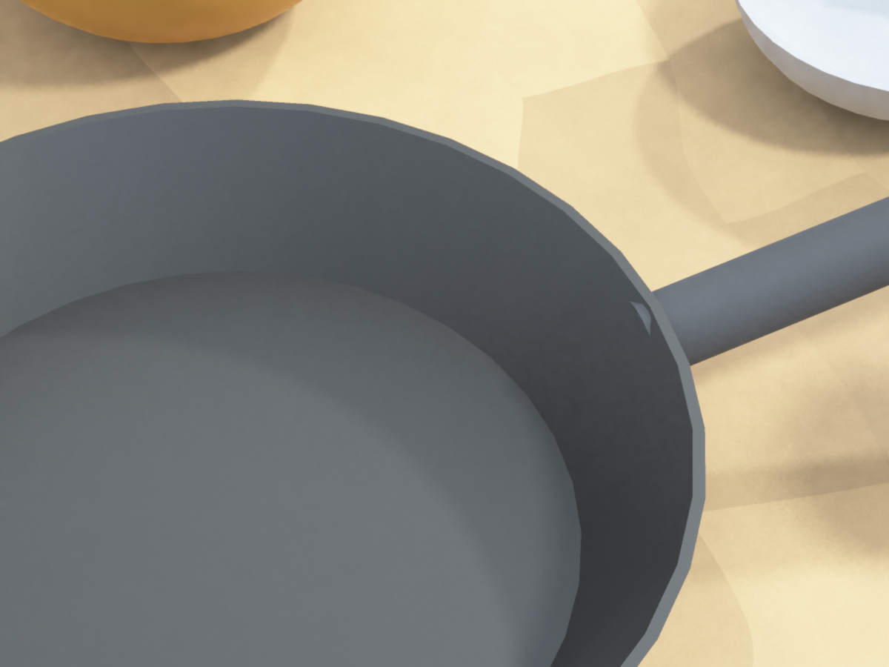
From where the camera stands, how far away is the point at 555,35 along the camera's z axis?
0.631m

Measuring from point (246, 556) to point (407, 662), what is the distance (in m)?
0.051

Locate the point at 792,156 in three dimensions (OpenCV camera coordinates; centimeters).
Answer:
(10.7, -5.5, 59.2)

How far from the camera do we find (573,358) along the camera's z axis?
1.659ft

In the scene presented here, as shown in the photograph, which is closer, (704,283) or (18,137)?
(704,283)

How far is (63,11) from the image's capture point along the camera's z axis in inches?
22.95

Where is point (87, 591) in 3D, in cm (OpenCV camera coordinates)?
(-8.8, 6.4, 47.3)

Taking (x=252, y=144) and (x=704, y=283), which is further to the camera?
(x=252, y=144)

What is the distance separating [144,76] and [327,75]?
0.059 meters

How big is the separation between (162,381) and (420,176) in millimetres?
90

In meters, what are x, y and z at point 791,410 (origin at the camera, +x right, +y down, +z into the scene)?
(0.094, 0.021, 0.521)

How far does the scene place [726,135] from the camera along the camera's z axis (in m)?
0.598

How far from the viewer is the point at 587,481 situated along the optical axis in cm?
49.2

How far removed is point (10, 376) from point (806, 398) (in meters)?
0.217

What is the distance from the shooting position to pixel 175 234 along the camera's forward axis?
0.545 meters

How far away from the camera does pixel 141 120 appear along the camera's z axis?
0.534 metres

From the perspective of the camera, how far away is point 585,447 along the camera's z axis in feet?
1.629

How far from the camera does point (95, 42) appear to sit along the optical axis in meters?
0.627

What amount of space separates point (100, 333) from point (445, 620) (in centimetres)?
13.5

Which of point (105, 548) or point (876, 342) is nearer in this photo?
point (105, 548)

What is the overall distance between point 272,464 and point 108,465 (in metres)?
0.043
